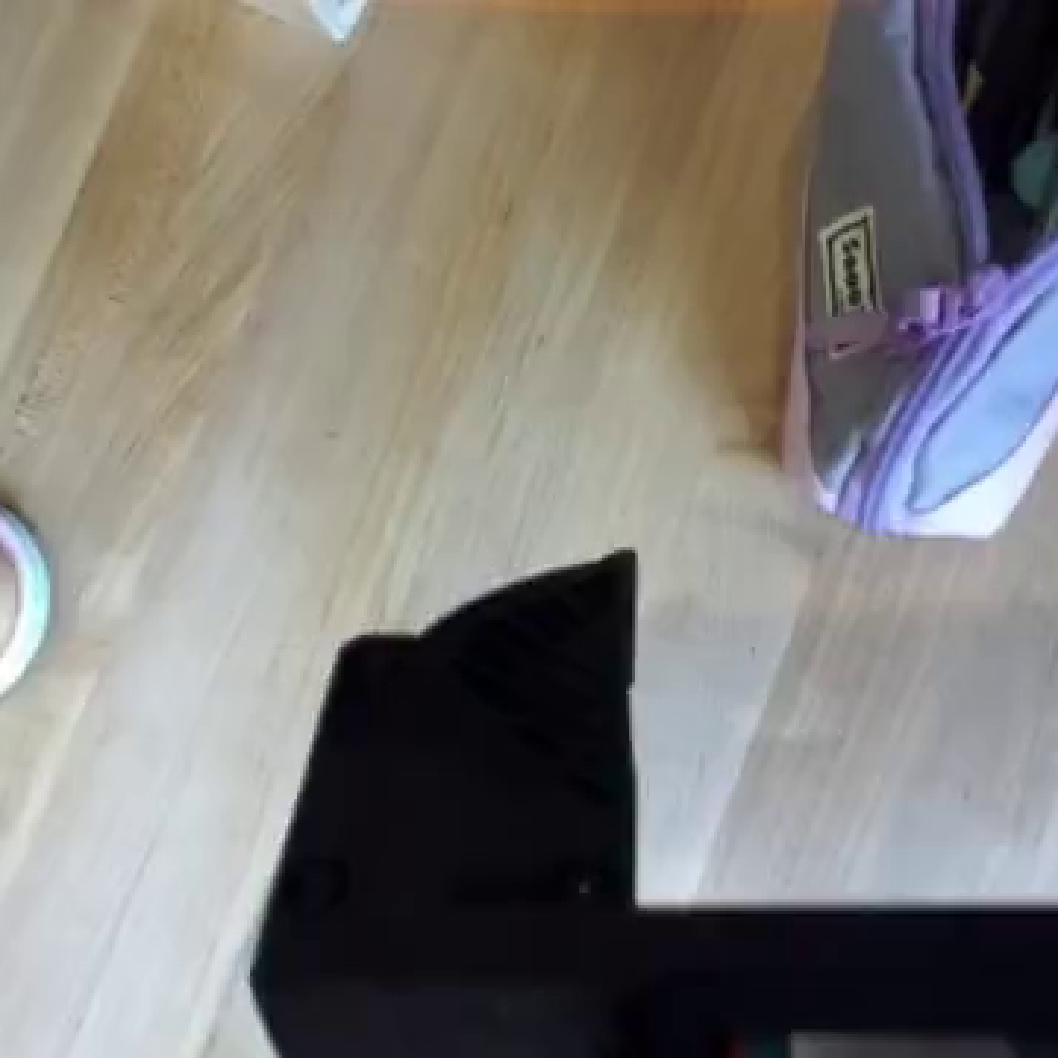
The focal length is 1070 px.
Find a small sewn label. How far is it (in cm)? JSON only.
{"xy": [847, 236], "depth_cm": 30.0}
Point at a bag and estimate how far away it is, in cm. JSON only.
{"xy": [1033, 119], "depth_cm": 33.4}
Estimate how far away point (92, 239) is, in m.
0.417
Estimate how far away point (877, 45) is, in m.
0.284
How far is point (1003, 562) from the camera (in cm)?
33.7
